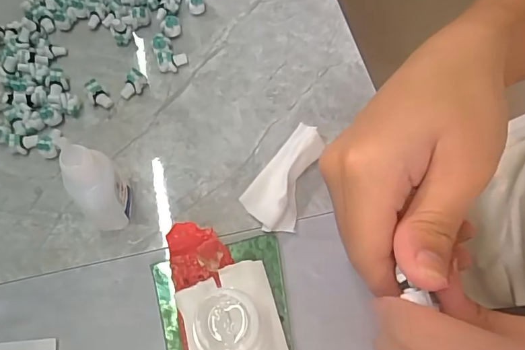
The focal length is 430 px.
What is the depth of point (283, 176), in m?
0.228
